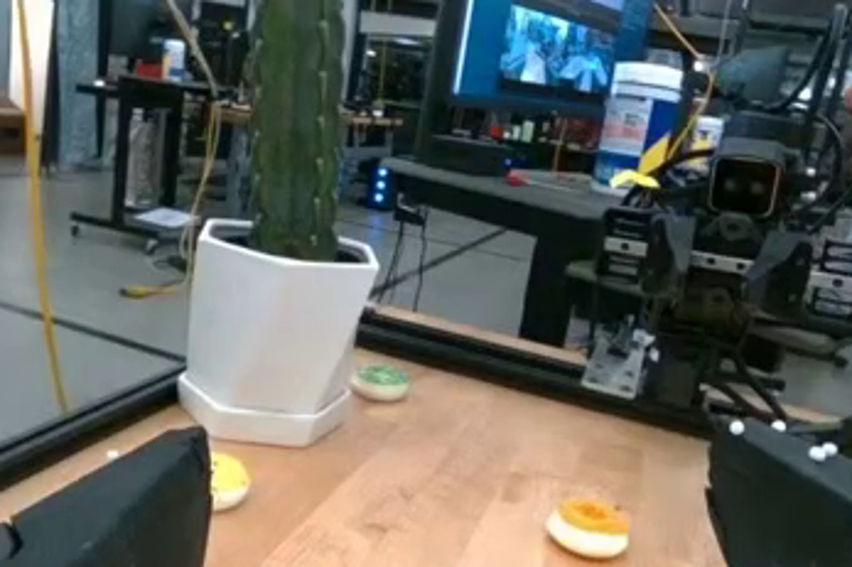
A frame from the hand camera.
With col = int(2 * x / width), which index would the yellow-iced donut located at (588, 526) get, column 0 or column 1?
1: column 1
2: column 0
1
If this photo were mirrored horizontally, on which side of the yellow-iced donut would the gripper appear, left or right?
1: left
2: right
2
